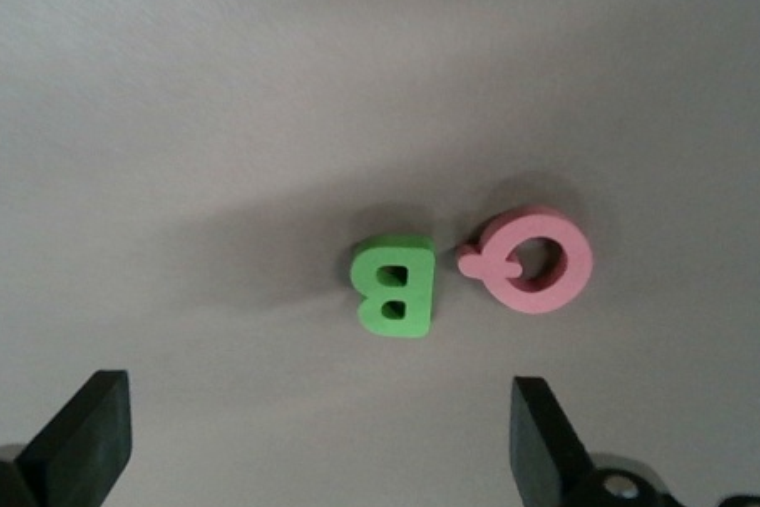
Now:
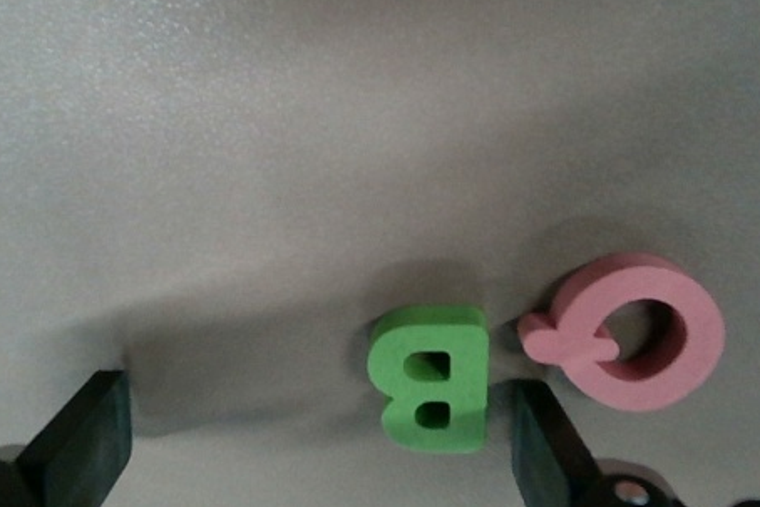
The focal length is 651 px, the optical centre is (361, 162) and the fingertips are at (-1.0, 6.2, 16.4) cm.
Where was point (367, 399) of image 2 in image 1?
[348, 297]
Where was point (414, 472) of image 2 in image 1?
[377, 348]
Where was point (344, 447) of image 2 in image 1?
[329, 330]
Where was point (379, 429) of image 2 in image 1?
[355, 317]
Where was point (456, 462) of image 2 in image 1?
[407, 343]
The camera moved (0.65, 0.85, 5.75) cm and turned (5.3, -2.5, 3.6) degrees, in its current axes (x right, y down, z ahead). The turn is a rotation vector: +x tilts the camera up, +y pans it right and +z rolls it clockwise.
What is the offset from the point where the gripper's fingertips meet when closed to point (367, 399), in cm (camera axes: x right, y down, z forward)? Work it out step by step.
Same point in image 1: (348, 297)
Lens distortion: small
Corrected for the turn = (348, 297) rotated by (-5.3, 2.5, -3.6) degrees = (387, 361)
Disparity in y = 361 - 399 = -38 px
Pixels from centre = 361 - 162 = 199 px
Depth = (focal length * move down - pixels from centre * move ahead) / disparity = (651 * 0.85 - 199 * 5.75) / (-38) = (553.35 - 1144.25) / (-38) = -590.9 / (-38) = 15.5 cm
Right of the camera = (x - centre x) * depth / focal length = (367 - 361) * 15.5 / 651 = 0.1 cm
Down from the camera = (y - centre y) * depth / focal length = (399 - 162) * 15.5 / 651 = 5.6 cm
Offset = (right, down, depth) - fingertips = (0.1, 5.6, 15.5) - (-1.0, 6.2, 16.4) = (1.1, -0.6, -0.9) cm
Between the fingers? yes
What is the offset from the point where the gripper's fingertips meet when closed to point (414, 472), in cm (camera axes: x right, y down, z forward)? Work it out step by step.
Same point in image 1: (377, 348)
Lens distortion: small
Corrected for the turn = (377, 348) rotated by (-5.3, 2.5, -3.6) degrees = (420, 413)
Disparity in y = 413 - 472 = -59 px
Pixels from centre = 413 - 162 = 251 px
Depth = (focal length * move down - pixels from centre * move ahead) / disparity = (651 * 0.85 - 251 * 5.75) / (-59) = (553.35 - 1443.25) / (-59) = -889.9 / (-59) = 15.1 cm
Right of the camera = (x - centre x) * depth / focal length = (414 - 361) * 15.1 / 651 = 1.2 cm
Down from the camera = (y - centre y) * depth / focal length = (472 - 162) * 15.1 / 651 = 7.2 cm
Offset = (right, down, depth) - fingertips = (1.2, 7.2, 15.1) - (-1.0, 6.2, 16.4) = (2.2, 1.0, -1.3) cm
Between the fingers? maybe
